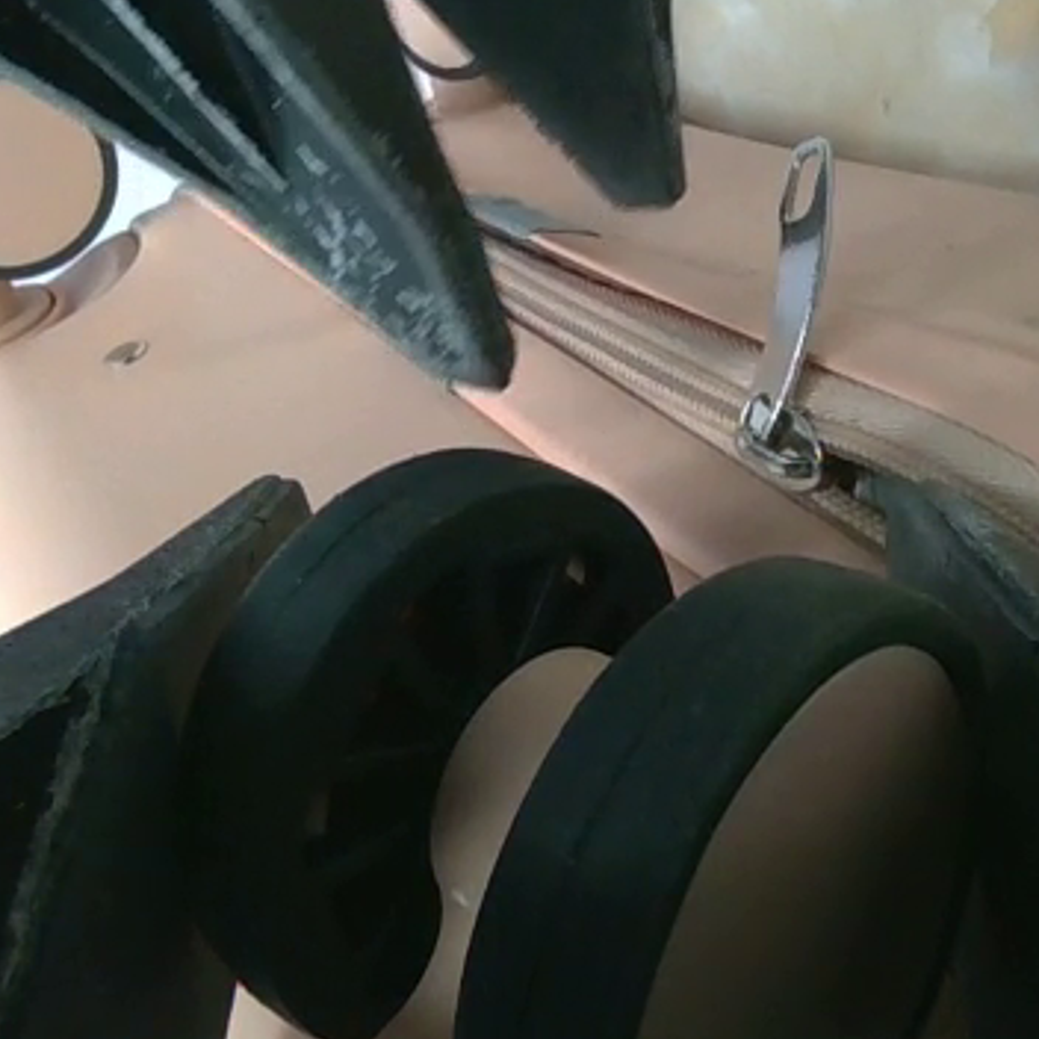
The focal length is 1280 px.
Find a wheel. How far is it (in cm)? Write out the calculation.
Pixel: (470, 565)
Opposite edges: (222, 955), (545, 465)
Apparent size = √((545 − 222)² + (955 − 465)²) = 587 px
Real size ≈ 4.4 cm
Depth = focal length × real size ÷ apparent size = 1280 × 4.4 ÷ 587 = 9.6 cm
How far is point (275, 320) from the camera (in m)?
0.260
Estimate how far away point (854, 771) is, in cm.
8.7
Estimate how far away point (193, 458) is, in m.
0.236
